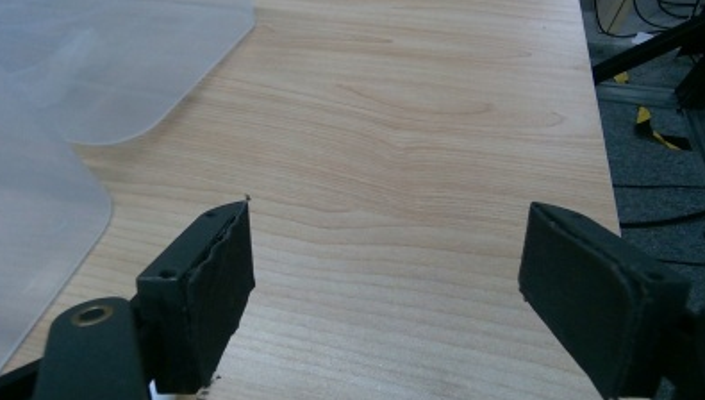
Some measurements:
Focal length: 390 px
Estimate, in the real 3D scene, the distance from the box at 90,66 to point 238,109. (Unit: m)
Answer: 0.081 m.
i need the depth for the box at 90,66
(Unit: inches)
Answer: 7.7 in.
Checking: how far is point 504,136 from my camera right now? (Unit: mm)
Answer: 225 mm.
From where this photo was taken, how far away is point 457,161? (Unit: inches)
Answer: 8.5 in.
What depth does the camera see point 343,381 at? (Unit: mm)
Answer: 151 mm.
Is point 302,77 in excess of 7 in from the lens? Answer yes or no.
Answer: Yes.
